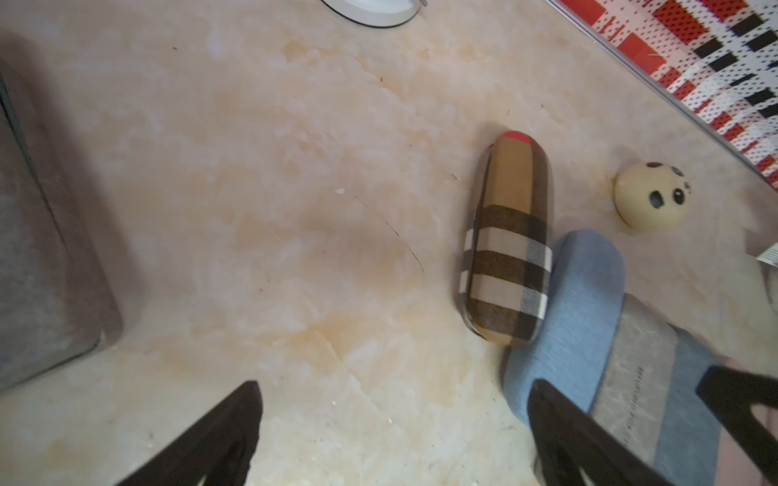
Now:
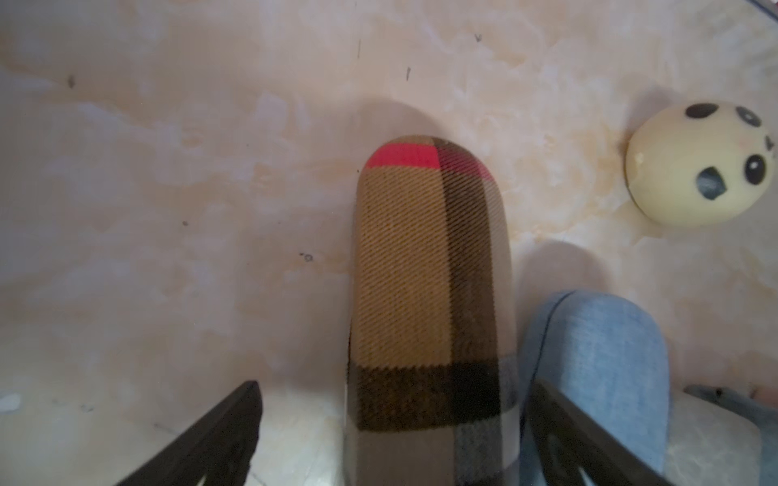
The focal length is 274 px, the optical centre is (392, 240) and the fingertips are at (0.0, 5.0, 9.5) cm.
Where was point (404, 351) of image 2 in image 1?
[512, 203]
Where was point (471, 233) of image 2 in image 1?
[541, 171]
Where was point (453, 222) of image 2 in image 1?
[535, 164]
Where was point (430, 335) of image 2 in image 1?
[522, 201]
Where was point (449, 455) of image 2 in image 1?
[525, 247]
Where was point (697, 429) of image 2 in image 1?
[639, 312]
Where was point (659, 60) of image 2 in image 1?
[639, 143]
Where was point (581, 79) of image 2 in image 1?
[593, 139]
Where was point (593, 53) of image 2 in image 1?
[600, 128]
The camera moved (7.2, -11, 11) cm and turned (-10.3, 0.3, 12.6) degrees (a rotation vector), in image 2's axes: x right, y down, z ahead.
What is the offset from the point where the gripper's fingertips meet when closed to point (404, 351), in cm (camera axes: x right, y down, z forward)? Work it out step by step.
Match in image 1: (512, 203)
Lens distortion: small
Without the rotation = (512, 203) rotated by (10.3, -0.3, -12.6) degrees = (499, 125)
Disparity in y = 125 - 351 = -226 px
Pixels from centre = 125 - 240 = -115 px
Depth = (focal length * move down - pixels from centre * move ahead) / disparity = (274 * (-11) - (-115) * 11) / (-226) = (-3014 - (-1265)) / (-226) = -1749 / (-226) = 7.7 cm
Right of the camera: about 0.3 cm
Down from the camera: about 2.9 cm
Offset = (right, down, depth) - fingertips = (0.3, 2.9, 7.7) - (0.0, 5.0, 9.5) = (0.3, -2.1, -1.8) cm
Between the fingers? no
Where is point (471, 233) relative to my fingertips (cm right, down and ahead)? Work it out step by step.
Match in image 1: (541, 171)
Lens distortion: small
Without the rotation = (541, 171) rotated by (10.3, -0.3, -12.6) degrees = (525, 82)
Disparity in y = 82 - 233 = -151 px
Pixels from centre = 82 - 240 = -158 px
Depth = (focal length * move down - pixels from centre * move ahead) / disparity = (274 * (-11) - (-158) * 11) / (-151) = (-3014 - (-1738)) / (-151) = -1276 / (-151) = 8.5 cm
Right of the camera = (x - centre x) * depth / focal length = (471 - 392) * 8.5 / 274 = 2.5 cm
Down from the camera = (y - centre y) * depth / focal length = (233 - 240) * 8.5 / 274 = -0.2 cm
Offset = (right, down, depth) - fingertips = (2.5, -0.2, 8.5) - (0.0, 5.0, 9.5) = (2.5, -5.2, -1.0) cm
Between the fingers? no
